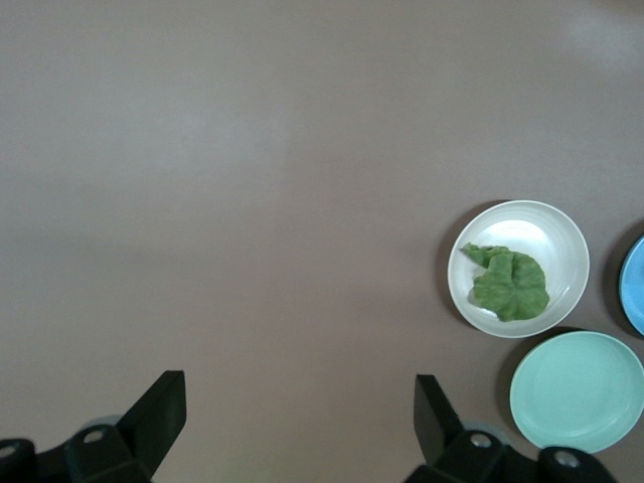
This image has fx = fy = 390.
| camera-to-point (126, 323) distance | 598 mm |
| depth of the lettuce near (511, 284) | 549 mm |
| point-to-point distance the lettuce near (511, 284)–point (610, 337) | 164 mm |
| point (21, 176) depth from viewpoint | 567 mm |
| point (78, 452) camera depth | 97 mm |
| point (78, 452) / point (21, 176) distance | 626 mm |
| point (59, 257) / point (355, 294) distance | 450 mm |
| point (355, 294) camera range | 582 mm |
